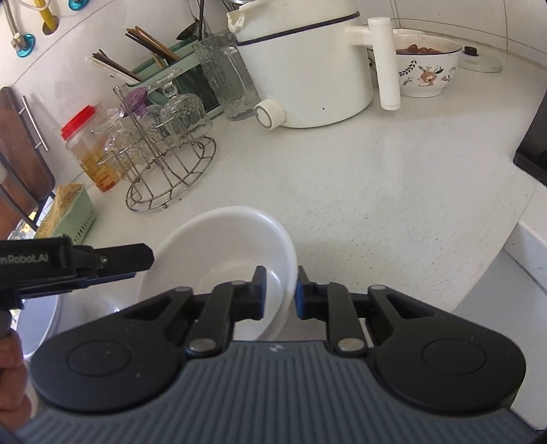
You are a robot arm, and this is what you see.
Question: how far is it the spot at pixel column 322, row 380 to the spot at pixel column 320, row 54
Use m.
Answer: 0.286 m

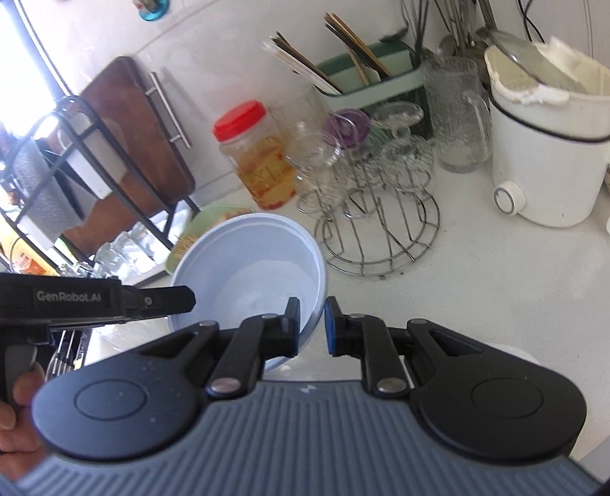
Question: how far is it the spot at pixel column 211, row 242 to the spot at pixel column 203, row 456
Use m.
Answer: 0.170 m

